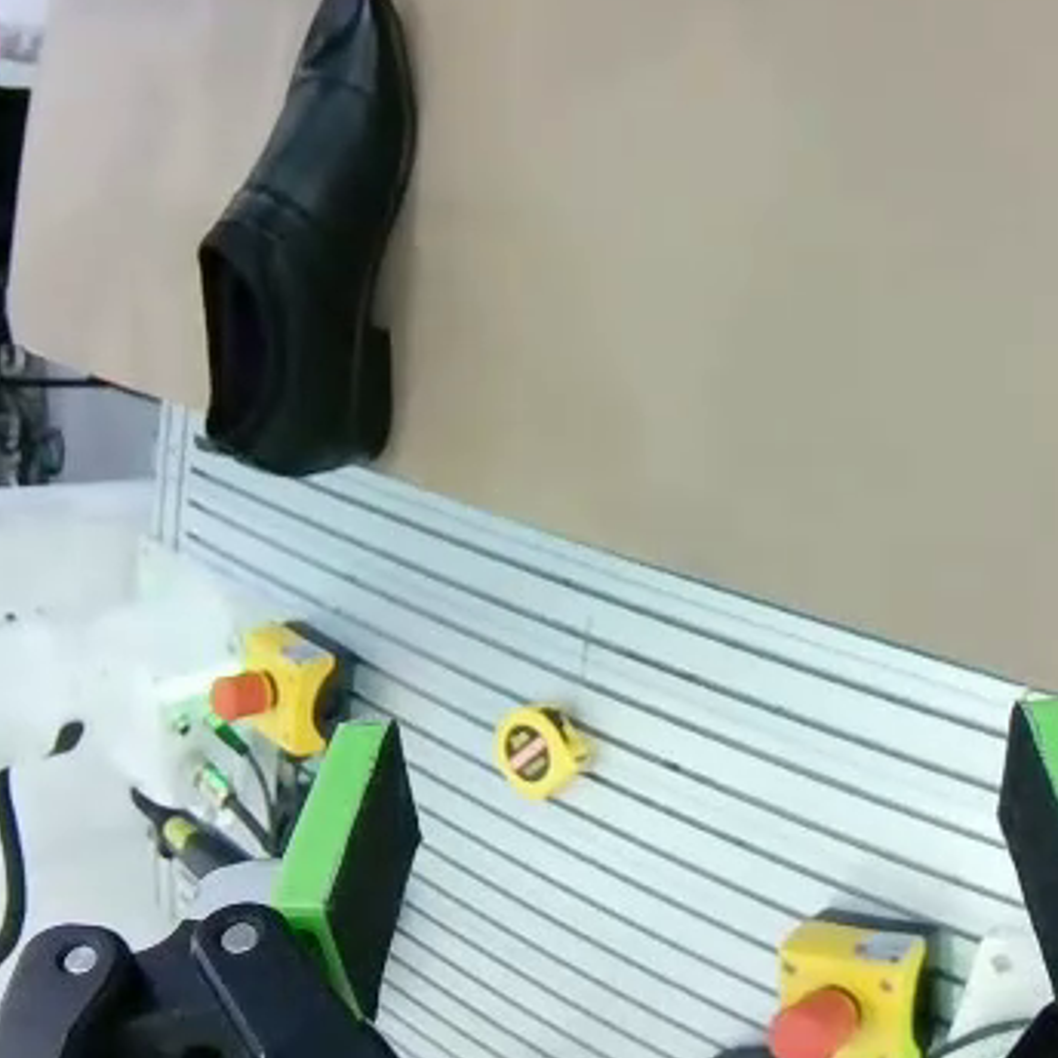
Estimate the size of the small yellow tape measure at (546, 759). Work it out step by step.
Physical span ~ 5.6 cm
Endpoints: (514, 714), (564, 785)
Apparent span = sqrt((564 - 514)**2 + (785 - 714)**2) = 87 px
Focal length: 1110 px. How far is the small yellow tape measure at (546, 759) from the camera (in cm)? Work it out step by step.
Distance from the camera = focal length * physical span / apparent span = 1110 * 5.6 / 87 = 71.4 cm
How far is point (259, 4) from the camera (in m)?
0.657
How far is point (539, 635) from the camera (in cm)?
71.9
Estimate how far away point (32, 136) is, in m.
0.852
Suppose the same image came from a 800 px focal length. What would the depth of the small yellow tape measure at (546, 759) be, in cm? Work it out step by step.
Distance from the camera = focal length * physical span / apparent span = 800 * 5.6 / 87 = 51.5 cm
